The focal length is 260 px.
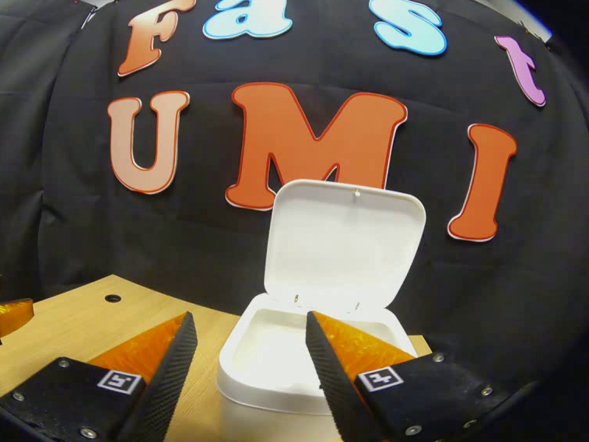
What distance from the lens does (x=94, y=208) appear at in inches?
25.20

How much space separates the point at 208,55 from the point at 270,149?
327mm

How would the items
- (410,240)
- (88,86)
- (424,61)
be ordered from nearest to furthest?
(410,240), (424,61), (88,86)

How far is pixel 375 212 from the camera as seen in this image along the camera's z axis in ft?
0.97

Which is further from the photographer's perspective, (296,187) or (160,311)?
(160,311)

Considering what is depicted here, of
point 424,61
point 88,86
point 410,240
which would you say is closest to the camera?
point 410,240

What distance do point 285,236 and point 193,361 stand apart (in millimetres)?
421

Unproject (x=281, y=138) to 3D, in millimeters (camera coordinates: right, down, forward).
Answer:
(-23, -195, 494)

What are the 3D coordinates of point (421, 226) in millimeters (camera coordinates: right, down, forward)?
(162, 10, 287)

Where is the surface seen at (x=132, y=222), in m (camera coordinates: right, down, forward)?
(-0.484, 0.010, 0.637)

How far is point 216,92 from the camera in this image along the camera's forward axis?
48.3 centimetres

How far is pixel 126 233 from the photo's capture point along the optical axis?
25.88 inches

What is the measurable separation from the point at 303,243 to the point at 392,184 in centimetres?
28.0

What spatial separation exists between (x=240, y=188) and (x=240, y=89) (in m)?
0.26

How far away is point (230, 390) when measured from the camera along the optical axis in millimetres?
183

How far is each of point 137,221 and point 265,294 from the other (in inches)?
20.46

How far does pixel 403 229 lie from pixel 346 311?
0.15 meters

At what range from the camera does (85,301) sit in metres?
0.52

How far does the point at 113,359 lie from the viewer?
7.1cm

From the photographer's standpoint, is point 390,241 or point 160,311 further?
point 160,311

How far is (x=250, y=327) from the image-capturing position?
0.29 meters

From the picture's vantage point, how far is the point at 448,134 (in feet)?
1.41

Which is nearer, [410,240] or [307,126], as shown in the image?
[410,240]
